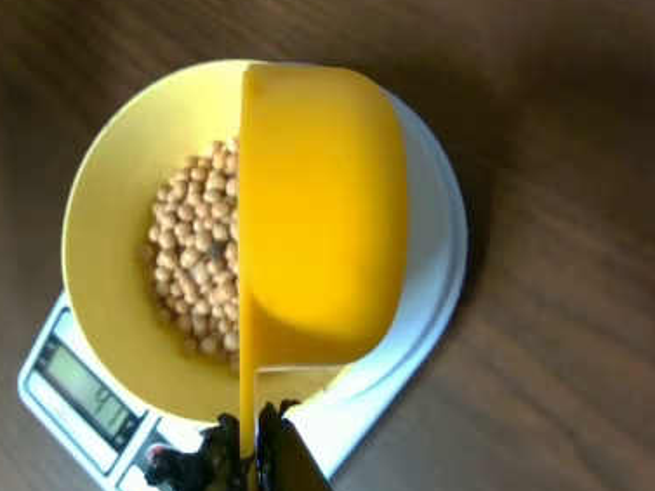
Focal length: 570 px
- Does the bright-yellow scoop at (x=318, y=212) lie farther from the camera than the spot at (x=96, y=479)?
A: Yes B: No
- B
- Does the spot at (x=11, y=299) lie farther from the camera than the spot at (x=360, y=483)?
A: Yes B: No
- A
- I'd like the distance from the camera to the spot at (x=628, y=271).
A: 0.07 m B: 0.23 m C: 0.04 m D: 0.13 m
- B
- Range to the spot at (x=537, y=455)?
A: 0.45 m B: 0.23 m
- B
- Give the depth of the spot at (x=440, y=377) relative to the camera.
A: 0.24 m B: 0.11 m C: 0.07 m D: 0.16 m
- A
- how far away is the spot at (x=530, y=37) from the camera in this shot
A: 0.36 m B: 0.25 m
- B
